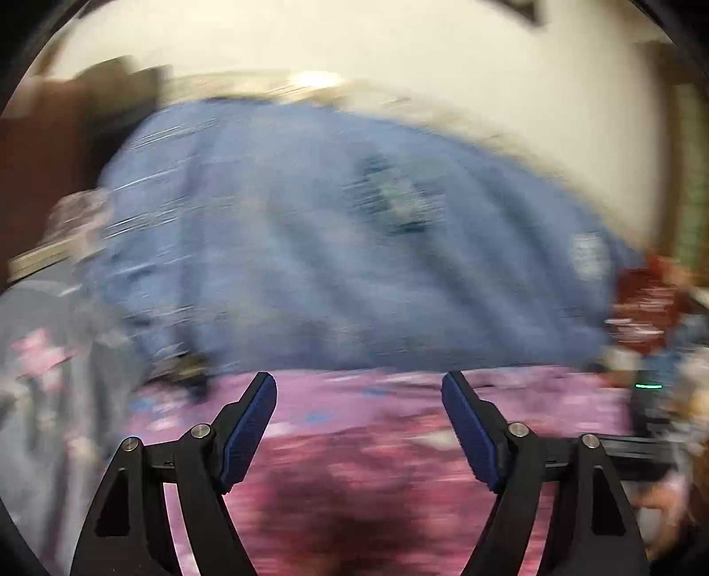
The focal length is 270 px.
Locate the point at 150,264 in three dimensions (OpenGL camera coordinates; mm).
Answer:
(-203, 38, -210)

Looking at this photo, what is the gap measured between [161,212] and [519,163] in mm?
439

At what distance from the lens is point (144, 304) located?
206 mm

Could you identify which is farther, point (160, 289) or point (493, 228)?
point (493, 228)

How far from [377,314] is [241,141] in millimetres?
230

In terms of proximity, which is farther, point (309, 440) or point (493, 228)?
point (493, 228)

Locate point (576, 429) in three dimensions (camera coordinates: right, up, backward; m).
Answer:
(0.314, -0.181, -0.266)

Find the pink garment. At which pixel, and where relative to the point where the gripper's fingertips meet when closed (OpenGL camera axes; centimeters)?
[354, 478], offset (-0.3, -11.4, -6.7)

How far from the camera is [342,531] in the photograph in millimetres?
148

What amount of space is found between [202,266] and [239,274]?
0.040m

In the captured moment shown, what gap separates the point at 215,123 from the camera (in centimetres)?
22.1

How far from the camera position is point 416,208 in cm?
26.8

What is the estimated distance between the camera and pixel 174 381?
22.2 cm

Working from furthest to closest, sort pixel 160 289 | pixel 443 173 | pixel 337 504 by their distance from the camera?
pixel 443 173
pixel 160 289
pixel 337 504

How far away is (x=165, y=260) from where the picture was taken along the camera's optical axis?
0.712 feet

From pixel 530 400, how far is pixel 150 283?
0.473 meters

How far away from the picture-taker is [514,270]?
293mm

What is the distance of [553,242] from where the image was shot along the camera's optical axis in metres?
0.302
